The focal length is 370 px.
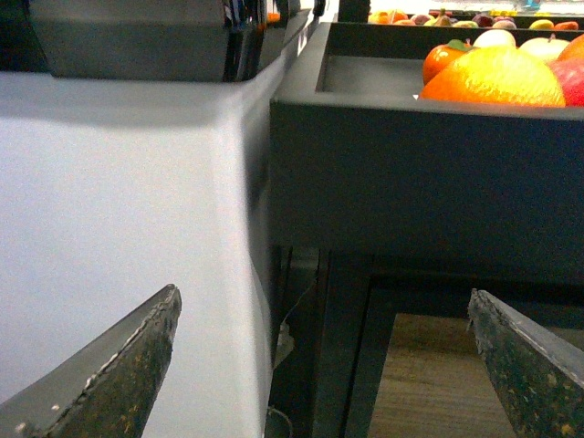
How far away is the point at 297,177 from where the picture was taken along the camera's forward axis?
18.9 cm

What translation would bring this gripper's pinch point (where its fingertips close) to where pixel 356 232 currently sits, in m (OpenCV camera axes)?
(0.028, -0.016, 0.103)

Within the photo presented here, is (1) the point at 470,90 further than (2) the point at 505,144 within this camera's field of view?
Yes

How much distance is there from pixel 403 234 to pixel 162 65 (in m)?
0.153

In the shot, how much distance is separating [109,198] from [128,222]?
0.017 metres

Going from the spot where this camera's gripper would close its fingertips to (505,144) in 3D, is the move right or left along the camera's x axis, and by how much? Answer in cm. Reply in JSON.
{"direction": "right", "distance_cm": 9.5}

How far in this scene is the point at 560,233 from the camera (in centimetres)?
19.4

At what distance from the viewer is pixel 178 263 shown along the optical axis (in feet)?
0.745

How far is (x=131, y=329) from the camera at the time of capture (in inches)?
3.04

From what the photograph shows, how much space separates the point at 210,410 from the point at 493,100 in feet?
1.046

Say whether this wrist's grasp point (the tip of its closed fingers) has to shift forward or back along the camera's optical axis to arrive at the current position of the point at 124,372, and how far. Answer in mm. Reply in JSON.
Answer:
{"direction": "back", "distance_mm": 29}

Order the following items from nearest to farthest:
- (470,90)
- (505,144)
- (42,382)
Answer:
(42,382)
(505,144)
(470,90)

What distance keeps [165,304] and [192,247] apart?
0.134 meters

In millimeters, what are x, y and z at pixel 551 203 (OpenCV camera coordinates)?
(135, -10, 186)

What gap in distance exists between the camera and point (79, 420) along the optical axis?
61 mm

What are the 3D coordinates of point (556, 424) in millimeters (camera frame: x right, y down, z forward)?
(52, 40, 71)

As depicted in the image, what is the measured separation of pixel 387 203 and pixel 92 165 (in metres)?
0.160

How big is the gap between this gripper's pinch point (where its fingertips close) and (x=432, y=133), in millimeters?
114

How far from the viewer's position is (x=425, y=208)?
0.636 ft

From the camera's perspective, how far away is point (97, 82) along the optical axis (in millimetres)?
178

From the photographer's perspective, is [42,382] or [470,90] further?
[470,90]

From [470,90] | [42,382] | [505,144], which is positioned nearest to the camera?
[42,382]

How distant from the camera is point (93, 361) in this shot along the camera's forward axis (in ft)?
0.224

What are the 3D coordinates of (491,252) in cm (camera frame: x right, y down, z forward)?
(11.4, 1.7, 20.5)

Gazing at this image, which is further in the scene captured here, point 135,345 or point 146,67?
point 146,67

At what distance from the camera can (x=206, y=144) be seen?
189mm
